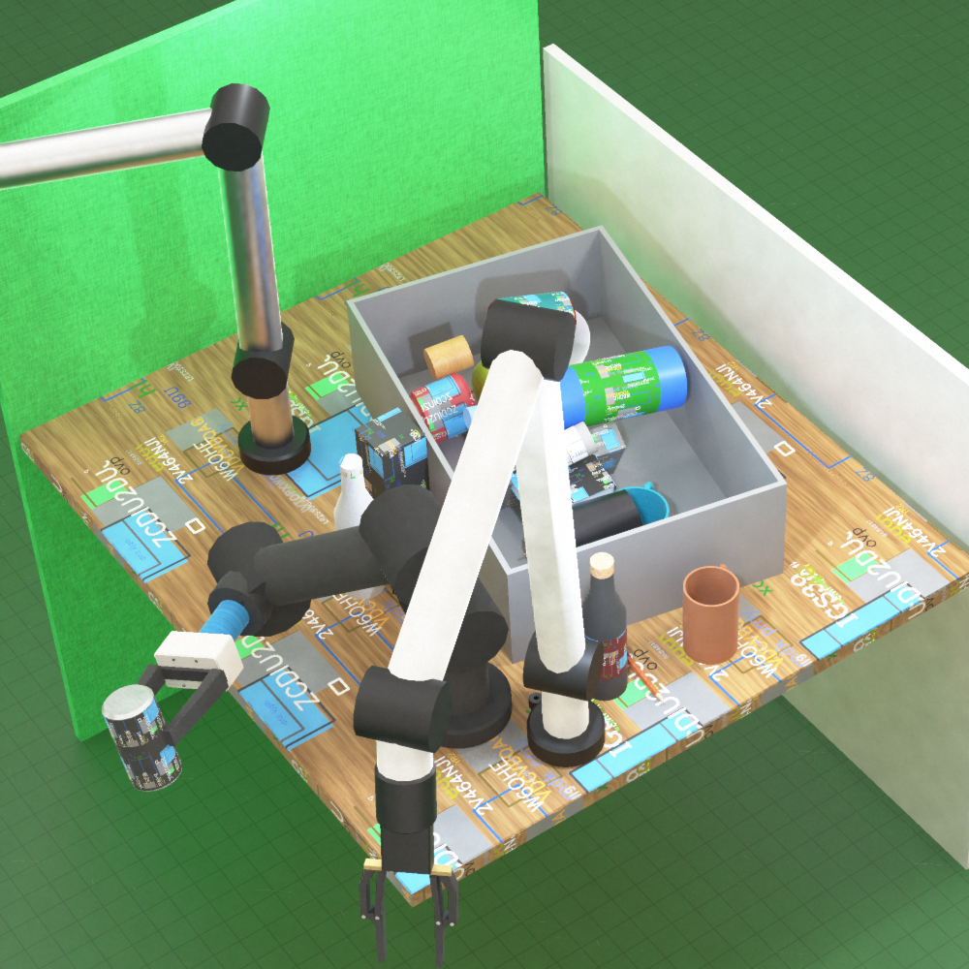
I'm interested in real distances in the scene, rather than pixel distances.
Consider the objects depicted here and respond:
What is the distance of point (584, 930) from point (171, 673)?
99.3 centimetres

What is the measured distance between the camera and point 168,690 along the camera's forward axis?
15.008 feet

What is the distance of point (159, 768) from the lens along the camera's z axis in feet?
11.13

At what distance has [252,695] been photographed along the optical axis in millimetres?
3668

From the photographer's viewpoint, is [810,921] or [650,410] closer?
[650,410]

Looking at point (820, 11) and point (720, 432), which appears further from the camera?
point (820, 11)

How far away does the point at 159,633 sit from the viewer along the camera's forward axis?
14.702ft

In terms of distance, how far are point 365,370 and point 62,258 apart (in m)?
0.46

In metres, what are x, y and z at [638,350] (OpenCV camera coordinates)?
(0.224, -0.196, 4.061)

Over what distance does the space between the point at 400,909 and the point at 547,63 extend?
1.31 metres

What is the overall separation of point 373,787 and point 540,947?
0.75 m

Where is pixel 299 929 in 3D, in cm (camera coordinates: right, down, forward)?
(-28.1, 67.8, 423.0)

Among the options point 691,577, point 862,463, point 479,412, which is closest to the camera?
point 479,412

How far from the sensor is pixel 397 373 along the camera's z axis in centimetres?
409.4

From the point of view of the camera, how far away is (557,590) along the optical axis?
3.32 metres

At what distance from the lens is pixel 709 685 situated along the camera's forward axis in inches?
143.44

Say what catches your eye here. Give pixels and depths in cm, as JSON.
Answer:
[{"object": "mug", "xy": [710, 614], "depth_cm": 360.3}, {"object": "pencil", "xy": [643, 677], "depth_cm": 364.6}]

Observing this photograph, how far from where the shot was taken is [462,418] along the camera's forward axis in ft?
12.91
